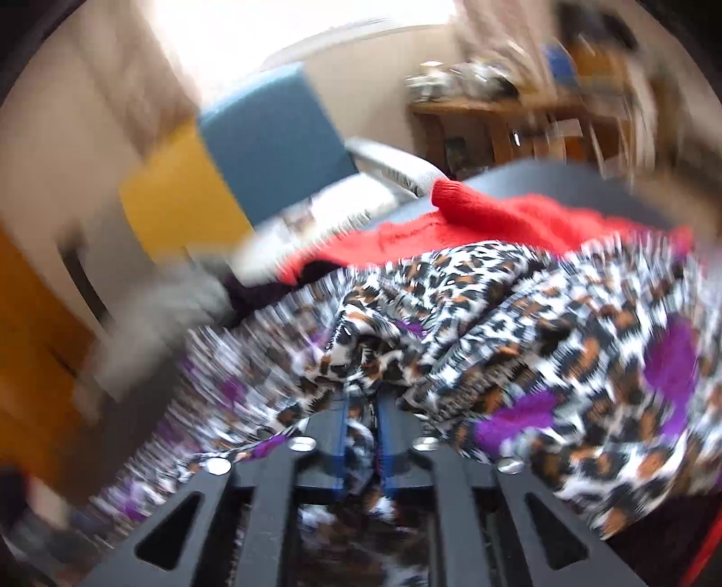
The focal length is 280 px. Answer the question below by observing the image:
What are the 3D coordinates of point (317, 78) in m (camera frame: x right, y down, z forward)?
(-0.171, -0.954, 0.821)

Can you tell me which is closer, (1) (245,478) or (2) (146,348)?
(1) (245,478)

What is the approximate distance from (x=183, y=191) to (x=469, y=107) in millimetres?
990

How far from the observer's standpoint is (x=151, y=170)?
629mm

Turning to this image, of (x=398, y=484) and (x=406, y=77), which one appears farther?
(x=406, y=77)

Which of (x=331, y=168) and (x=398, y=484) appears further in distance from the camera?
(x=331, y=168)

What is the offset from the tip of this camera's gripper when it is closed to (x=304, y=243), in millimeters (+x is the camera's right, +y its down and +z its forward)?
(-134, -204, 518)

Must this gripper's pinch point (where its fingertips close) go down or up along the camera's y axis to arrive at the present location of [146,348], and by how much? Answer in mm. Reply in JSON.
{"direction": "down", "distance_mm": 73}

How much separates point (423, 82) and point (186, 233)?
1074 millimetres

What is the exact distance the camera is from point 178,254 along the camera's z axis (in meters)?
0.784

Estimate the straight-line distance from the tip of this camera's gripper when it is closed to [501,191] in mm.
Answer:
367

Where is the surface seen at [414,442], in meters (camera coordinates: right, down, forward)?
(0.016, 0.038, 0.075)

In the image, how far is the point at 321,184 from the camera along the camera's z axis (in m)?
0.816

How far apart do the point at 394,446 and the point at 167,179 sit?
0.982 meters

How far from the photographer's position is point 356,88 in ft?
2.874

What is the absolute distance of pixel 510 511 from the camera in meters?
0.043

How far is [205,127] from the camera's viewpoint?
2.054 feet

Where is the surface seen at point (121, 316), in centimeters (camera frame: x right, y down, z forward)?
(-95.9, 1.5, 81.1)

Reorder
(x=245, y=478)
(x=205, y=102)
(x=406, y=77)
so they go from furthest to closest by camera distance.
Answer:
(x=406, y=77) → (x=205, y=102) → (x=245, y=478)

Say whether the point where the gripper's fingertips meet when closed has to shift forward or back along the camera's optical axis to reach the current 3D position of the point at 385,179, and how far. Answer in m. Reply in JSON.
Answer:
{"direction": "forward", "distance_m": 0.564}

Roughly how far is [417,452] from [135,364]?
92.4 cm

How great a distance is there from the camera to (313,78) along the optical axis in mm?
817

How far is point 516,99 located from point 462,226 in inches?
34.00

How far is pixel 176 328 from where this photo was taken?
0.671 metres

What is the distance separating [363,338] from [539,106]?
1.063 meters

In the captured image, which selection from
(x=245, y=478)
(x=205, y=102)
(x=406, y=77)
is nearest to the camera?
(x=245, y=478)

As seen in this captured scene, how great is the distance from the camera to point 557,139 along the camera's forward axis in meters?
0.671
